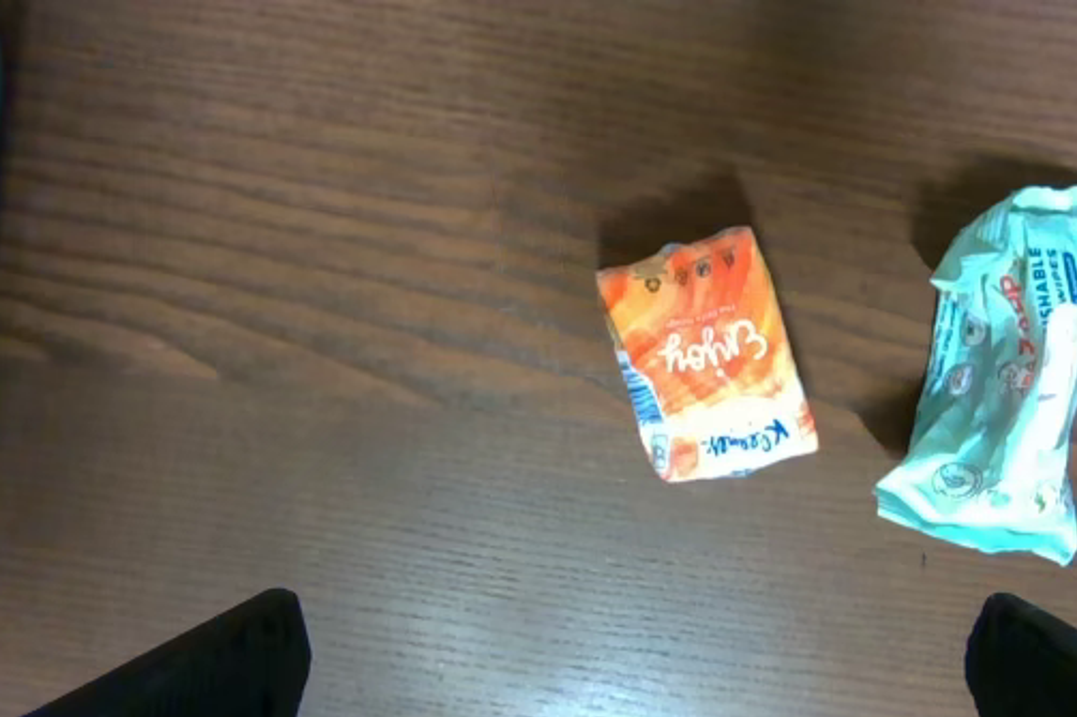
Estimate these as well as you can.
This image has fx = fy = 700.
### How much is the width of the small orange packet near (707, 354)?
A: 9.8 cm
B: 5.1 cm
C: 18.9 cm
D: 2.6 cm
B

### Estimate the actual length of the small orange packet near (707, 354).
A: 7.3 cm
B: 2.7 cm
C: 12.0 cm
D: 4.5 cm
A

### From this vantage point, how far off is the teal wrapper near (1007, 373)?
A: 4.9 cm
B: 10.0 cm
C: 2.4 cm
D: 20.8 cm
D

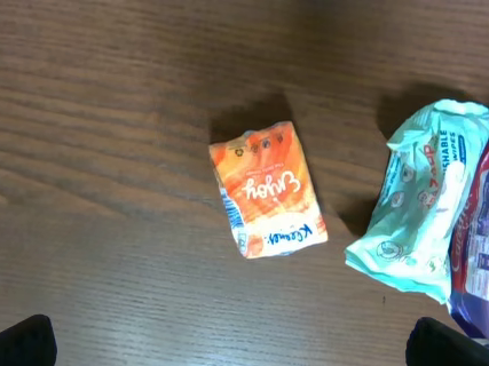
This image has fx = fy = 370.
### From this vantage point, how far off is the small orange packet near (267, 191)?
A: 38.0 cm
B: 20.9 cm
B

